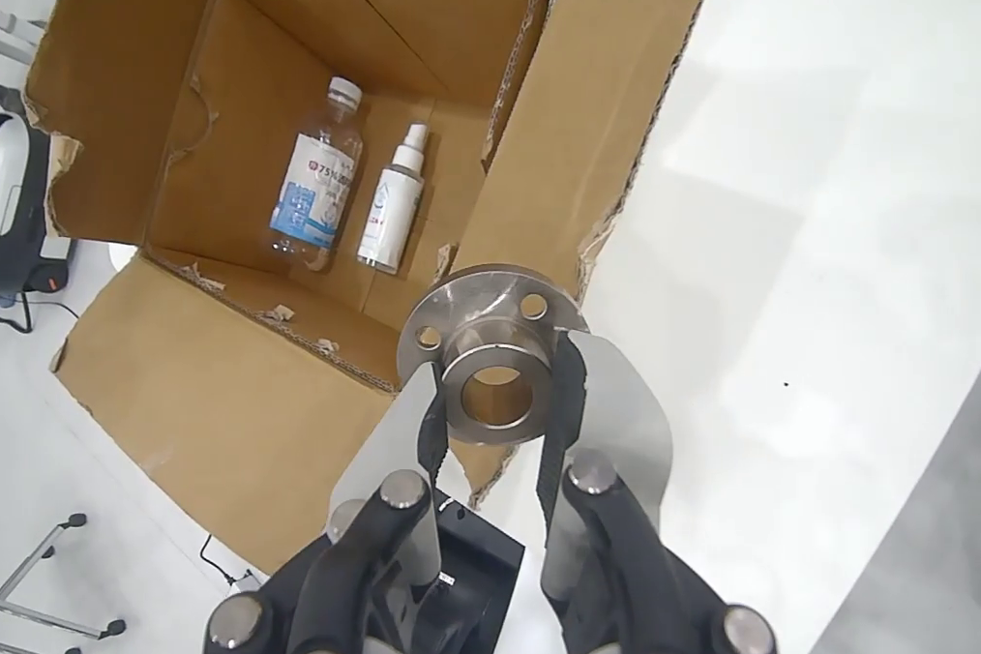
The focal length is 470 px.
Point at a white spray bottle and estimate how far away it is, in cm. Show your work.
Position in the image: (396, 200)
Edges: (376, 268), (419, 122)
Apparent span = √((419 - 376)² + (268 - 122)²) = 152 px
Real span ≈ 14.0 cm
Depth = focal length · real span / apparent span = 470 · 14.0 / 152 = 43.3 cm
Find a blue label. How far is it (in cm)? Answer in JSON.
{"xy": [313, 180], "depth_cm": 43.0}
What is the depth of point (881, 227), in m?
0.294
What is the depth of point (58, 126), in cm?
28.2
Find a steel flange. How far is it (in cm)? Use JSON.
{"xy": [488, 347], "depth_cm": 12.4}
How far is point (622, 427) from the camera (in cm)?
9.9
